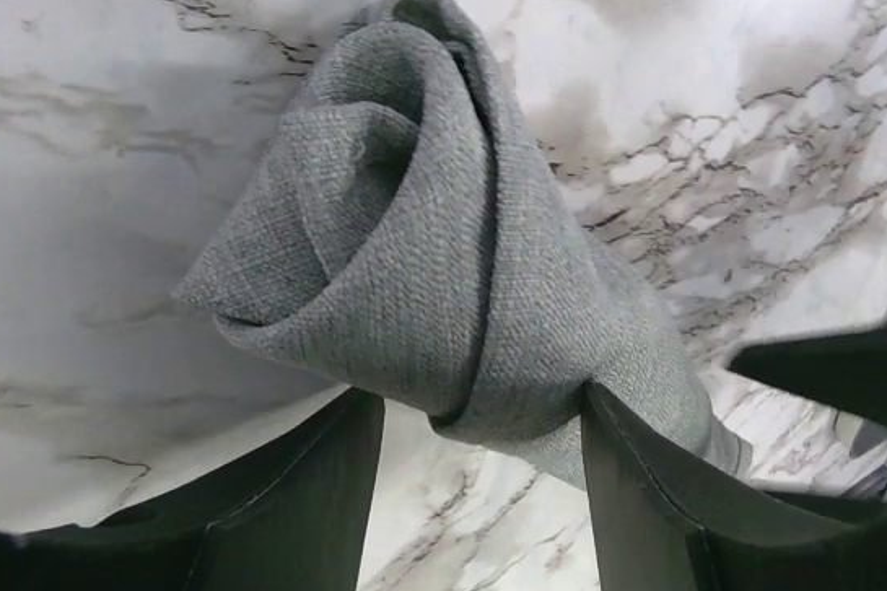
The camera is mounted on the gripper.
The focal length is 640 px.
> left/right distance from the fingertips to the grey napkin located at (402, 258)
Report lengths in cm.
Relative to the jaws, the side-to-side position of the grey napkin is 1.0 cm left.
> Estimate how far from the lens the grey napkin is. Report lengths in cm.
The grey napkin appears at a camera distance of 10.2 cm.
